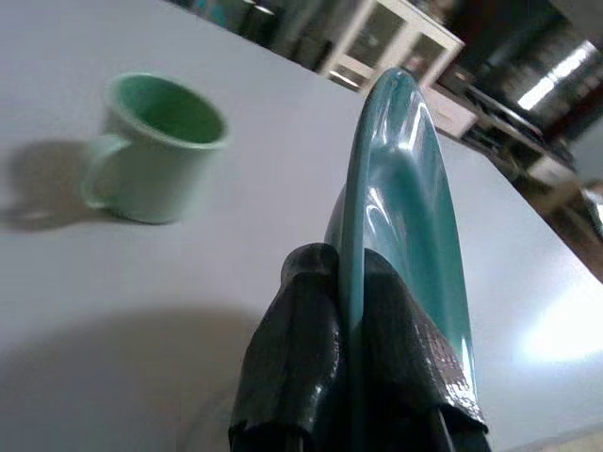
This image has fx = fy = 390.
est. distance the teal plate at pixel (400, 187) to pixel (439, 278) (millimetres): 67
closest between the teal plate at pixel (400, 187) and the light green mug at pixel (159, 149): teal plate
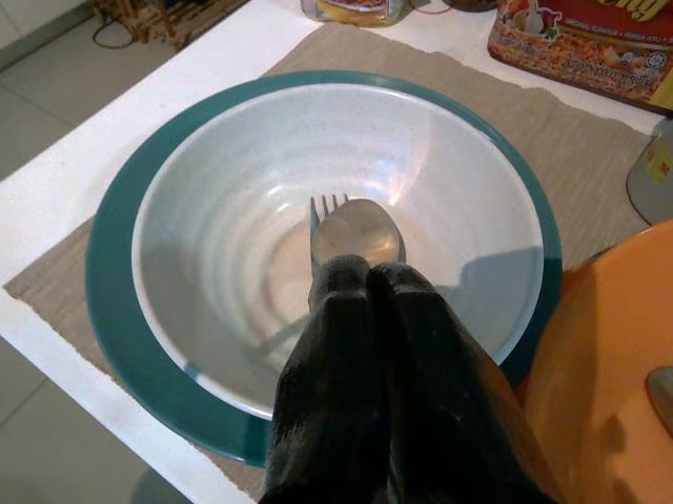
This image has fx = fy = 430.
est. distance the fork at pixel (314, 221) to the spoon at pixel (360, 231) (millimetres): 26
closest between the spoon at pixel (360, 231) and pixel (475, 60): spoon at pixel (360, 231)
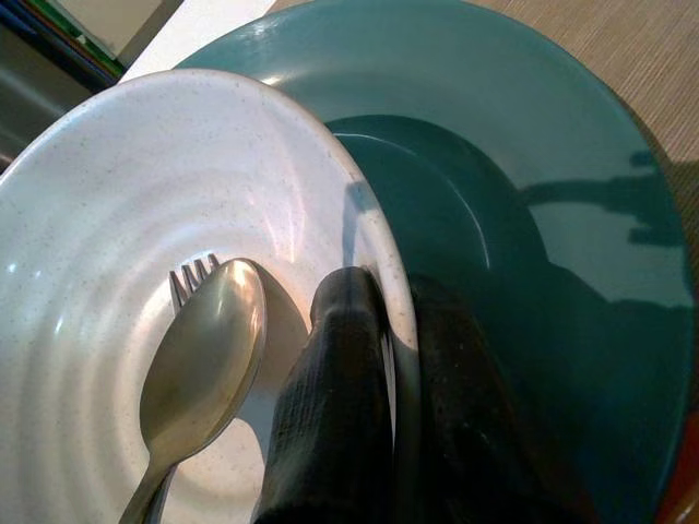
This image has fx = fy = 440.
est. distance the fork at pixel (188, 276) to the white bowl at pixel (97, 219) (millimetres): 35
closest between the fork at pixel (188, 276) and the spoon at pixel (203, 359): spoon
